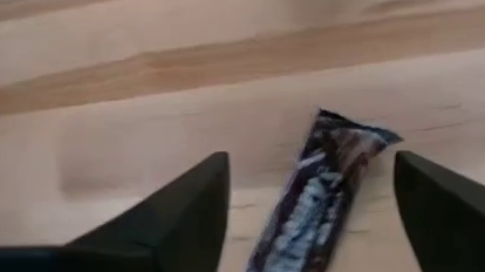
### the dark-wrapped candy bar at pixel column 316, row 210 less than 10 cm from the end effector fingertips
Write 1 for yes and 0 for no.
1

